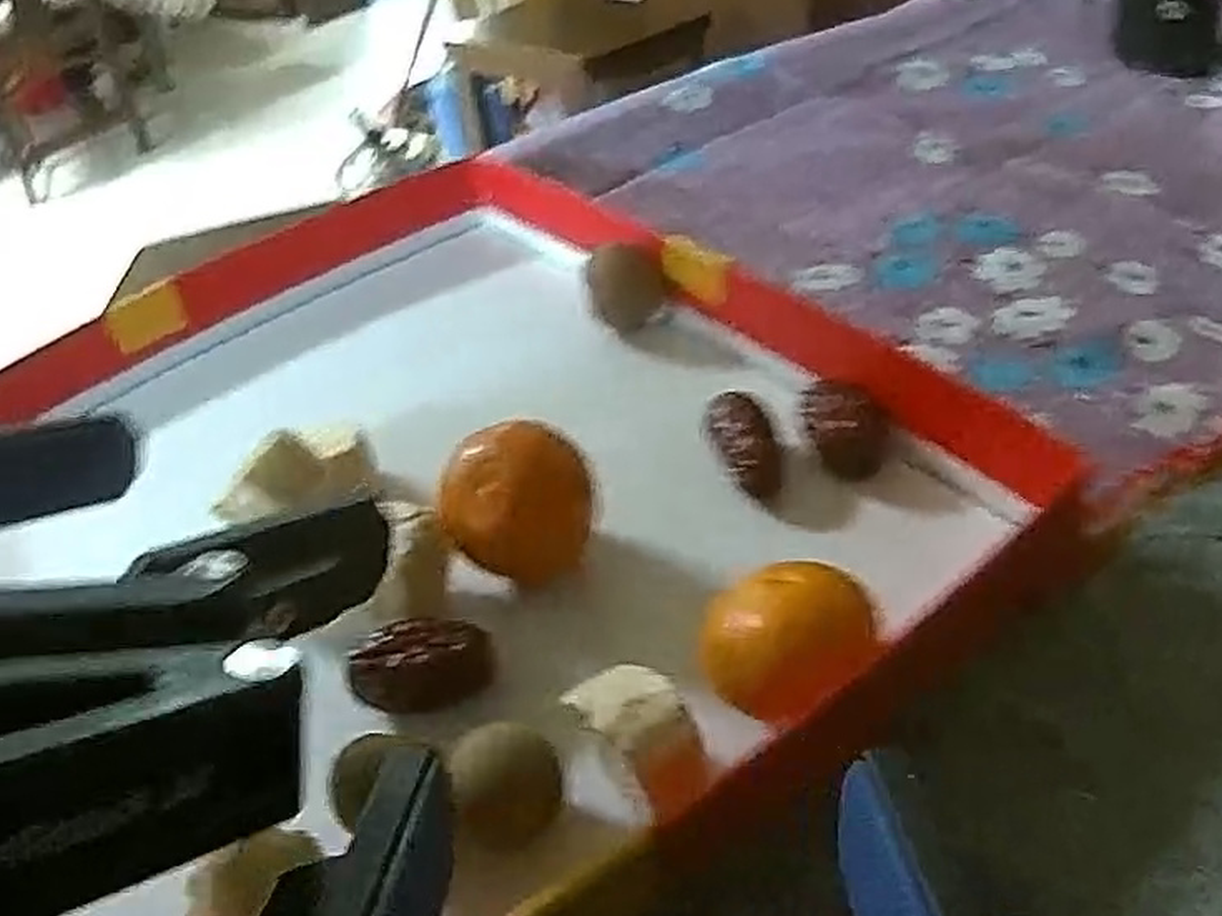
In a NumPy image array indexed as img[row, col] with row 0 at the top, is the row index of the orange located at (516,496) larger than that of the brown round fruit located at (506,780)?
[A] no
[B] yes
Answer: [A] no
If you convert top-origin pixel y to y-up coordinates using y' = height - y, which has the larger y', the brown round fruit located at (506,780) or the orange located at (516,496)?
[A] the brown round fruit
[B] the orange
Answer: [B] the orange
